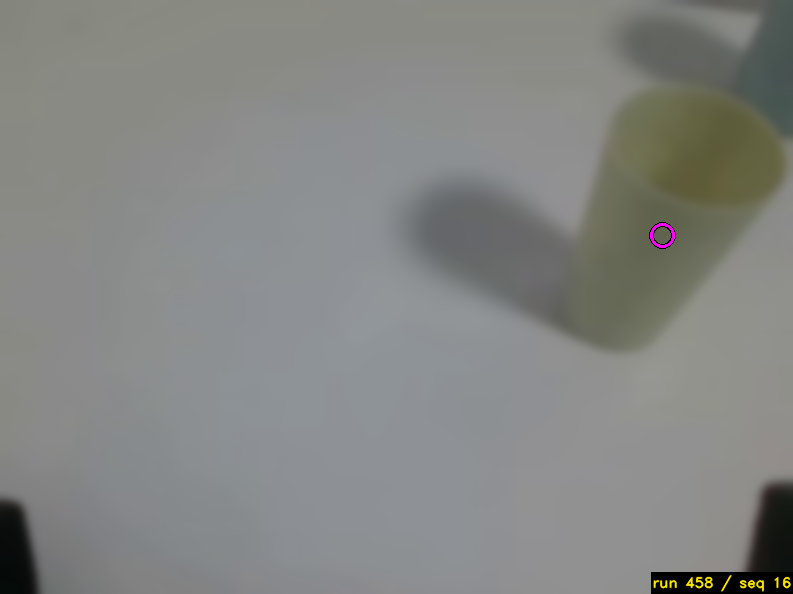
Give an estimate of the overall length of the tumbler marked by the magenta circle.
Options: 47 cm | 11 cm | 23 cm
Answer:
11 cm
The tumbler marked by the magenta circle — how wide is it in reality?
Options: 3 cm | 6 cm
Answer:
6 cm
